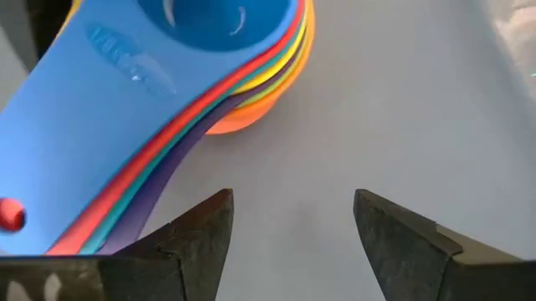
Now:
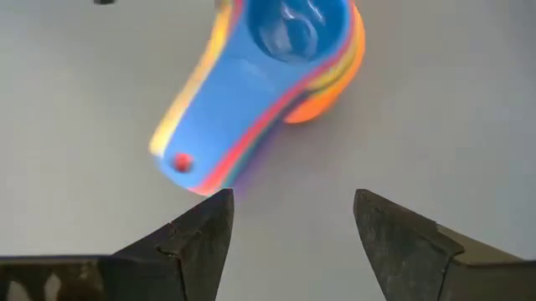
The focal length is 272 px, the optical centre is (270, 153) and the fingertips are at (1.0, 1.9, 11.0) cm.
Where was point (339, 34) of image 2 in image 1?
[282, 18]
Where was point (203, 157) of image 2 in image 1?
[50, 199]
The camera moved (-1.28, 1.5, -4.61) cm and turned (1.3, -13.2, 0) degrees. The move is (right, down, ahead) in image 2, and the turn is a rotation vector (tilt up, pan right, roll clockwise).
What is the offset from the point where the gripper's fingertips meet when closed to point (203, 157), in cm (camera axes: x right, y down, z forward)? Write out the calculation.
Same point in image 1: (50, 199)
Lens distortion: small
Corrected for the turn = (50, 199) rotated by (-1.3, 13.2, 0) degrees = (138, 199)
Disparity in x = 138 − 203 = -65 px
Pixels from centre = 138 − 270 = -132 px
Depth = (focal length × move right − pixels from centre × move ahead) ÷ disparity = (272 × (-1.28) − (-132) × (-4.61)) ÷ (-65) = (-348.16 − 608.52) ÷ (-65) = -956.68 ÷ (-65) = 14.7 cm
Right of the camera = (x − centre x) × depth ÷ focal length = (203 − 270) × 14.7 ÷ 272 = -3.6 cm
Down from the camera = (y − centre y) × depth ÷ focal length = (157 − 153) × 14.7 ÷ 272 = 0.2 cm
From the fingertips = (right, down, depth) − fingertips = (-3.6, 0.2, 14.7) − (1.0, 1.9, 11.0) = (-4.6, -1.7, 3.7) cm
Is that point where the fingertips would close? no
